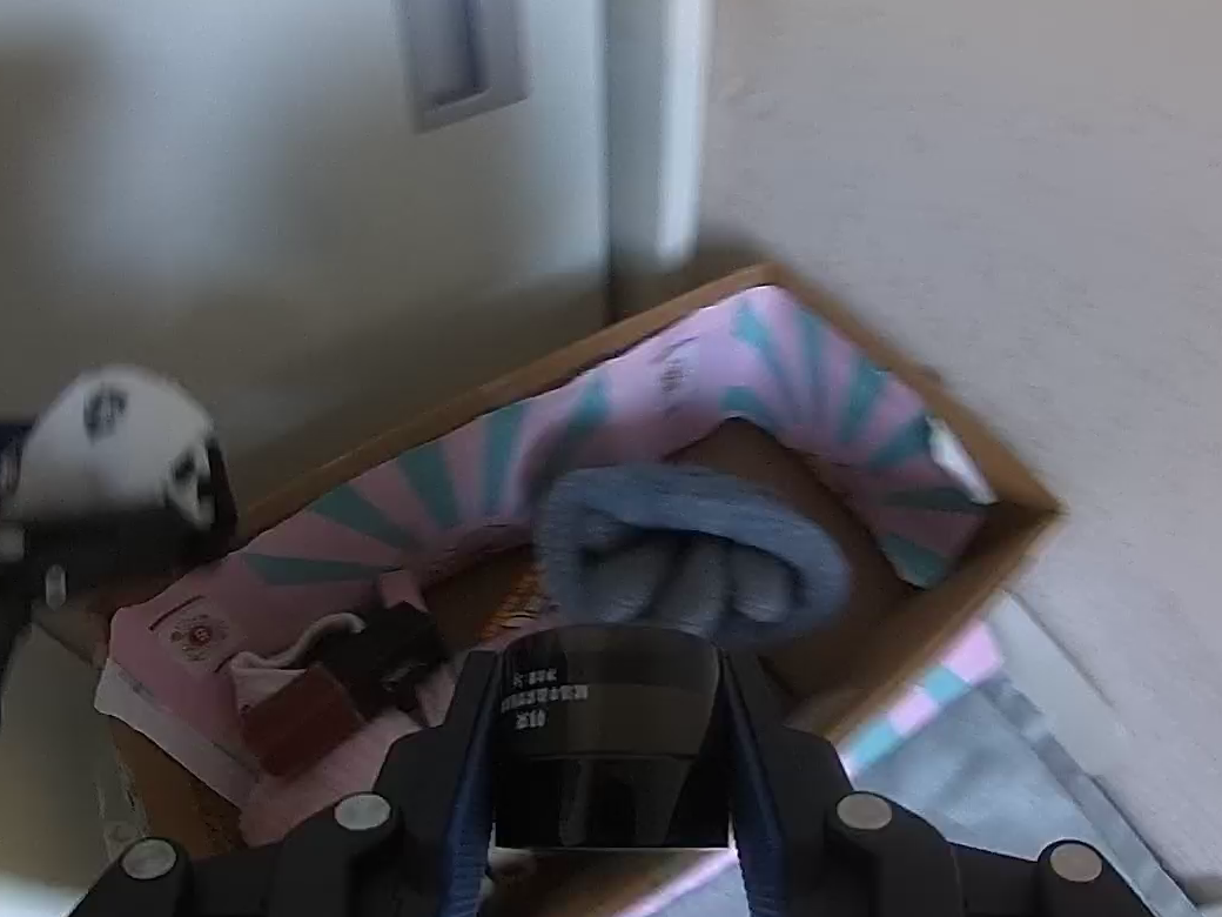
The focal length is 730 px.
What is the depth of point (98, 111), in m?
0.214
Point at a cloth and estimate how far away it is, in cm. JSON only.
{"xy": [679, 546], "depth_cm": 24.2}
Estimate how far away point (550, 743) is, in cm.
9.3
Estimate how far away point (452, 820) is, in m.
0.074
